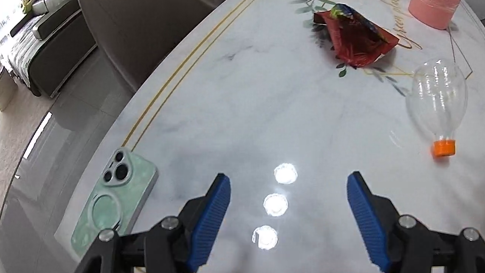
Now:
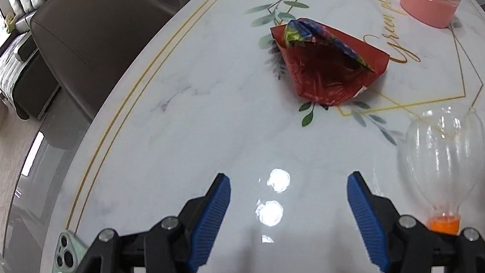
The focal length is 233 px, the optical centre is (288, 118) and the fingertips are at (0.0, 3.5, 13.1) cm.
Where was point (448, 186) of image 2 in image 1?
[444, 120]
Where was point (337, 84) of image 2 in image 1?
[362, 54]
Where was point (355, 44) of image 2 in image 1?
[376, 26]
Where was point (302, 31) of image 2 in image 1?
[344, 10]
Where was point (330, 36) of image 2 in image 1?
[361, 16]
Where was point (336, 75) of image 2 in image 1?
[362, 47]
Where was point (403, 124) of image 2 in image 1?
[410, 84]
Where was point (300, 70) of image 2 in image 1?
[341, 36]
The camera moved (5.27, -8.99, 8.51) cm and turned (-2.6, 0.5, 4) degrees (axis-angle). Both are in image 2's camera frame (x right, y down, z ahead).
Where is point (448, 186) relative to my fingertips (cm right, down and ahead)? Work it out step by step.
Match in image 1: (444, 120)
Lens distortion: too large to triangulate
Estimated depth ≈ 20.6 cm
Right of the camera ≈ 18.0 cm
Down from the camera ≈ 7.6 cm
From the fingertips = (right, down, depth) - fingertips = (18.0, 7.6, 20.6) - (0.0, 3.5, 13.1) = (18.0, 4.1, 7.5) cm
If I closed now, would that point be between the fingertips? no
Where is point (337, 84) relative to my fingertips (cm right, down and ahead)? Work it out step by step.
Match in image 1: (362, 54)
Lens distortion: too large to triangulate
Estimated depth ≈ 26.0 cm
Right of the camera ≈ 5.6 cm
Down from the camera ≈ -3.9 cm
From the fingertips = (right, down, depth) - fingertips = (5.6, -3.9, 26.0) - (0.0, 3.5, 13.1) = (5.6, -7.4, 12.9) cm
If I closed now, would that point be between the fingertips? no
